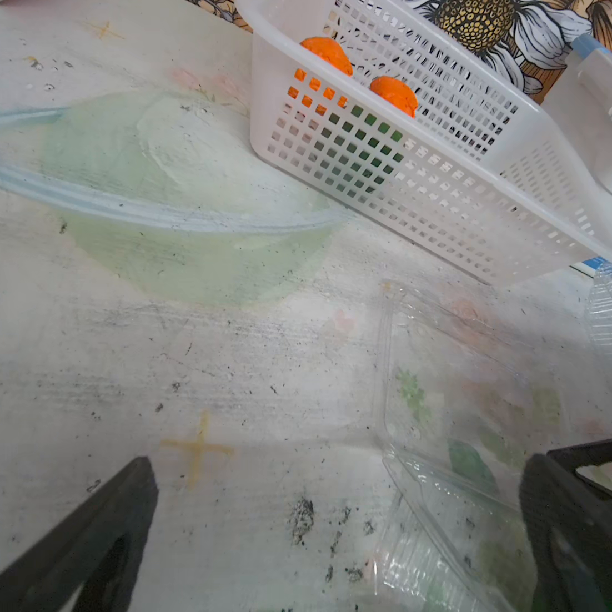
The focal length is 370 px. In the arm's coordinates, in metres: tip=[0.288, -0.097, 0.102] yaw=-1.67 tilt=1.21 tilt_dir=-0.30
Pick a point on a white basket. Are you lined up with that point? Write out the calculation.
White basket: at (472, 175)
Going straight down, the gripper lands at: (238, 530)
Error right in the image ≈ 0.101 m
Error up in the image ≈ 0.186 m
Image right, in the arm's axes = (cos(yaw), sin(yaw)) = (cos(-1.67), sin(-1.67)) = (-0.099, -0.995)
Image up, in the arm's axes = (-sin(yaw), cos(yaw)) = (0.995, -0.099)
Move = error right × image right + error up × image up = 0.101 × (-0.099, -0.995) + 0.186 × (0.995, -0.099) = (0.175, -0.119) m
Target = tip + move = (0.288, -0.097) + (0.175, -0.119) = (0.463, -0.216) m
Distance to move = √(0.175² + (-0.119)²) = 0.212 m
Lined up (within 0.02 m)? 0.212 ≥ 0.02, so no
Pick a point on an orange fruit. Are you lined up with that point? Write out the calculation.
Orange fruit: at (390, 83)
Going straight down, the gripper lands at: (238, 530)
Error right in the image ≈ 0.075 m
Error up in the image ≈ 0.354 m
Image right, in the arm's axes = (cos(yaw), sin(yaw)) = (cos(-1.67), sin(-1.67)) = (-0.099, -0.995)
Image up, in the arm's axes = (-sin(yaw), cos(yaw)) = (0.995, -0.099)
Move = error right × image right + error up × image up = 0.075 × (-0.099, -0.995) + 0.354 × (0.995, -0.099) = (0.345, -0.110) m
Target = tip + move = (0.288, -0.097) + (0.345, -0.110) = (0.633, -0.207) m
Distance to move = √(0.345² + (-0.110)²) = 0.362 m
Lined up (within 0.02 m)? 0.362 ≥ 0.02, so no
